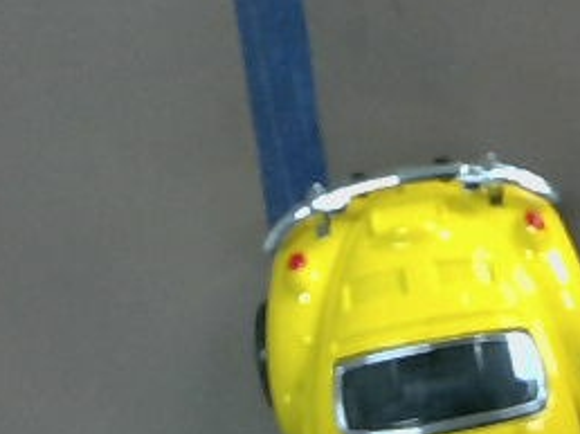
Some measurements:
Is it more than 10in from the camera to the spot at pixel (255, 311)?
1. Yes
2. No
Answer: 2
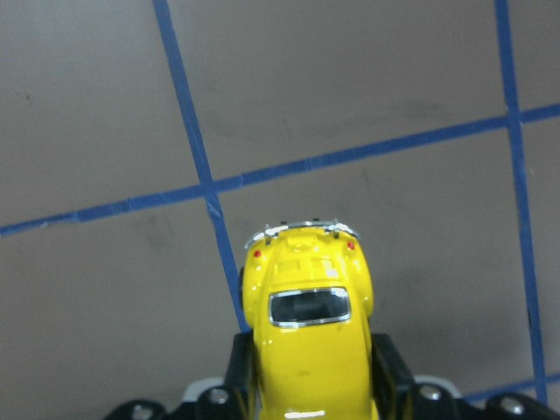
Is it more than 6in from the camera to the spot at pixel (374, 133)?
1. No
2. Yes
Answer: 2
